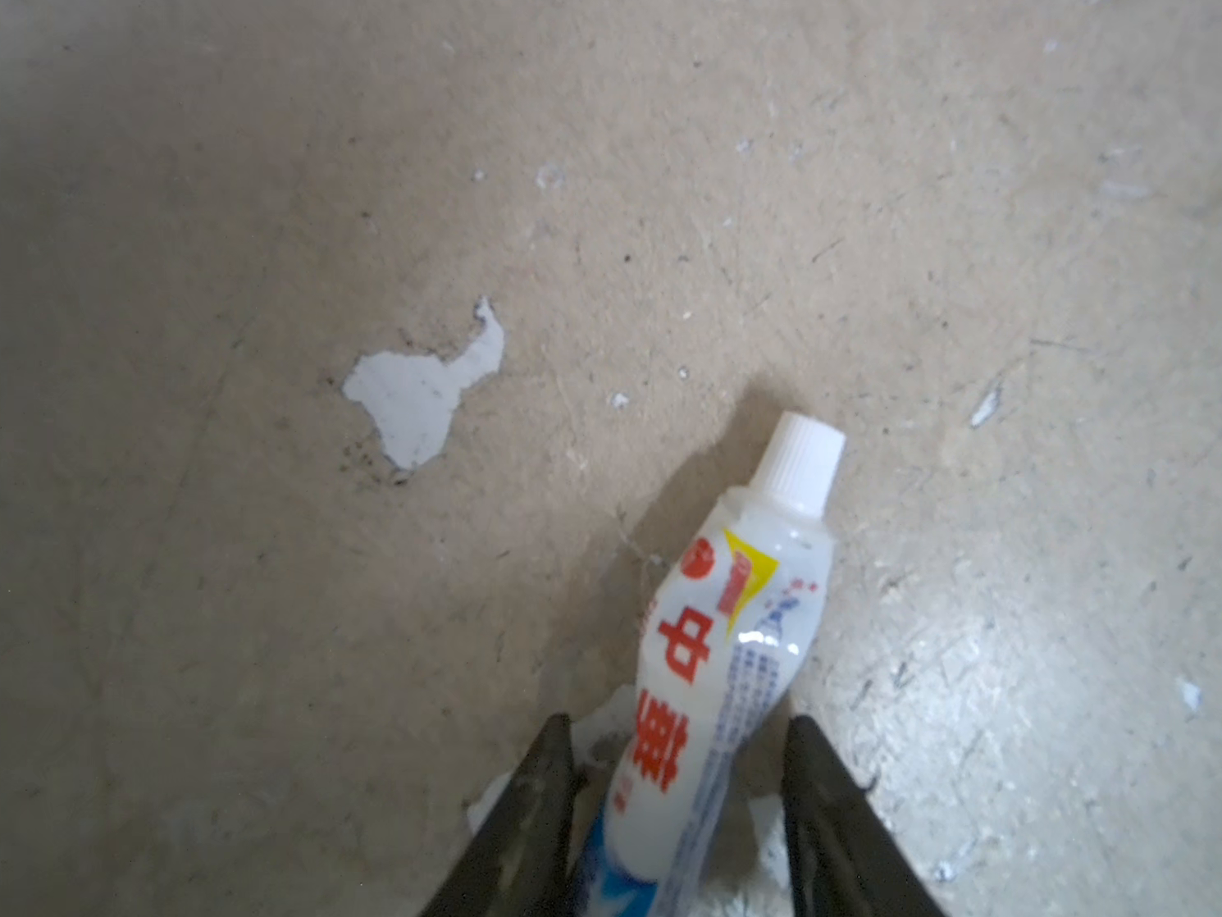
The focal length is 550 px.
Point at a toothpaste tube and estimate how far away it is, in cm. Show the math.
Location: (726, 636)
Edge pixels: (638, 657), (772, 711)
Size in pixels = sqrt((772 - 638)^2 + (711 - 657)^2) = 144 px
Real size ≈ 2.1 cm
Distance = focal length * real size / size in pixels = 550 * 2.1 / 144 = 8.0 cm
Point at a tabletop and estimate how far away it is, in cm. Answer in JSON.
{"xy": [1005, 209], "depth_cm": 9.8}
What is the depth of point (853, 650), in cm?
9.9
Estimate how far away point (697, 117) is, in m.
0.098
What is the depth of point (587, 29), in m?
0.098
